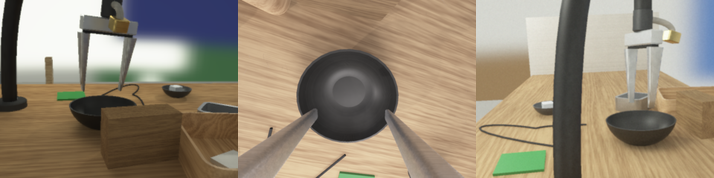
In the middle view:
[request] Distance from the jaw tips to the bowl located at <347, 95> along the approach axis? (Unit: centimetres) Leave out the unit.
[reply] 7.9
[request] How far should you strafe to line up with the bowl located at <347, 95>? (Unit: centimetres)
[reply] left 1.2
